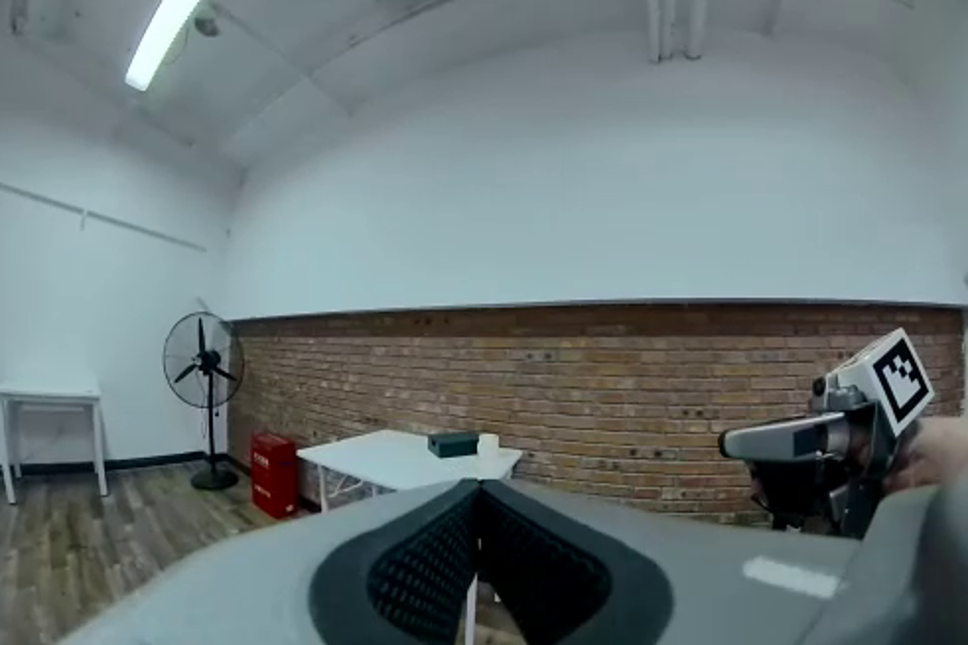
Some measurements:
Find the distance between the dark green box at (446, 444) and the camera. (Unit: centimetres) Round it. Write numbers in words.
One hundred twenty-one centimetres
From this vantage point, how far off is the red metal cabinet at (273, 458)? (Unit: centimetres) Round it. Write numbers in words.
One hundred seventy-five centimetres
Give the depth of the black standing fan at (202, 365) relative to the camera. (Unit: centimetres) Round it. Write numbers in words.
One hundred ninety-six centimetres
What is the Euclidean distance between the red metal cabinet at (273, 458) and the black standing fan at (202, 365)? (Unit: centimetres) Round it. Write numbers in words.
One hundred seven centimetres
